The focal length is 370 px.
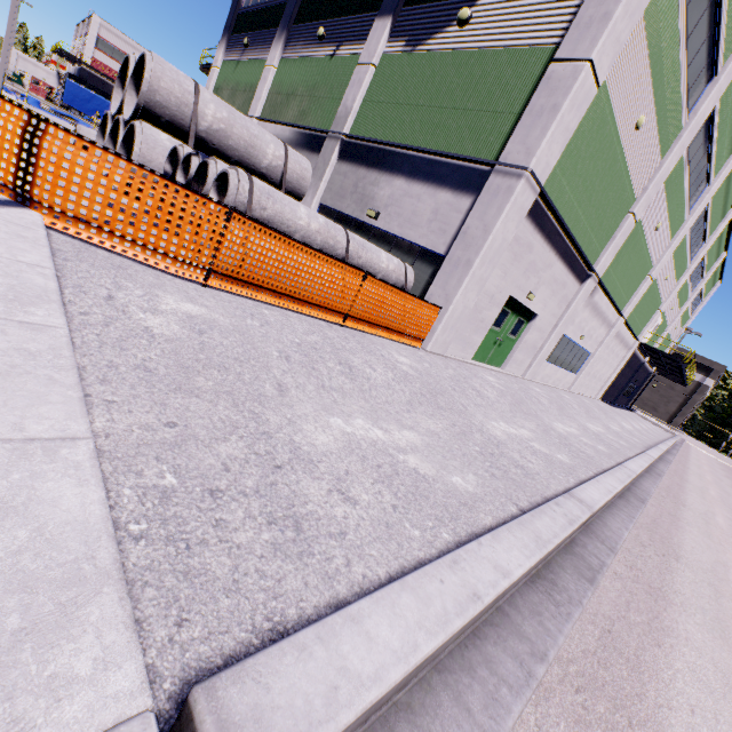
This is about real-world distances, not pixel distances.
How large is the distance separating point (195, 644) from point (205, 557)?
0.46 meters

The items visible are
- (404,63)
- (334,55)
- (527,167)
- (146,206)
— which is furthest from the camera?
(334,55)

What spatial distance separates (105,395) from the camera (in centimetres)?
288

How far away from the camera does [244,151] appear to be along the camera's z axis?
1178 centimetres

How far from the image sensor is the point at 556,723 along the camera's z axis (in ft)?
6.32

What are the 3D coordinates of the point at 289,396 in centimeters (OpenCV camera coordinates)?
(-90, 36, 432)

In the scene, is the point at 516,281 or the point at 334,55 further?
the point at 334,55

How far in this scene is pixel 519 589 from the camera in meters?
2.68

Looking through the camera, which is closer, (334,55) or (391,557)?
(391,557)

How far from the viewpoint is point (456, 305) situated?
9.95 m

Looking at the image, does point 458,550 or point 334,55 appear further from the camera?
point 334,55

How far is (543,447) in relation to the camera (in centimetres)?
802

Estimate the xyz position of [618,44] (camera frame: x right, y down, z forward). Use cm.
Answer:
(588, -750, 853)

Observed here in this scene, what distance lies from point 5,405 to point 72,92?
146ft

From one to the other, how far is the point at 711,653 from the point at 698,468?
2013cm

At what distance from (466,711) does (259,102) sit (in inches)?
925

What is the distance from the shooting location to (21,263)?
3.18 meters

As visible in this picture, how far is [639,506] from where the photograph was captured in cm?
632

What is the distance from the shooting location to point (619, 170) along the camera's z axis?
39.9 feet

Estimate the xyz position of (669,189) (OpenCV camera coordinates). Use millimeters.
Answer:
(13087, -7616, 15773)

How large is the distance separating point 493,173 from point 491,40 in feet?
13.8

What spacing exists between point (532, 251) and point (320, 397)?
31.6 feet

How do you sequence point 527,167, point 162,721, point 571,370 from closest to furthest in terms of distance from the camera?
point 162,721 → point 527,167 → point 571,370
